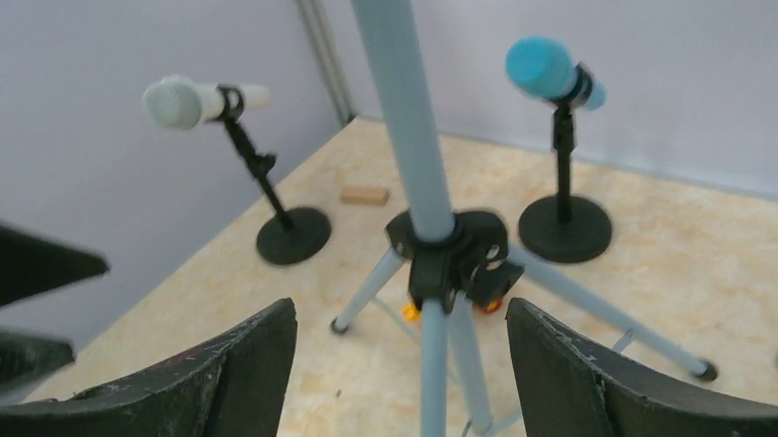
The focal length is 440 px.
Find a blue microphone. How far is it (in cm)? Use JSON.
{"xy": [543, 73], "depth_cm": 33.0}
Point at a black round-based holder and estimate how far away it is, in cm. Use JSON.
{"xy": [295, 233], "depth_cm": 62.9}
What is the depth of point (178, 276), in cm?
64.3
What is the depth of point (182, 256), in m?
0.719
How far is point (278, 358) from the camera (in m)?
0.127
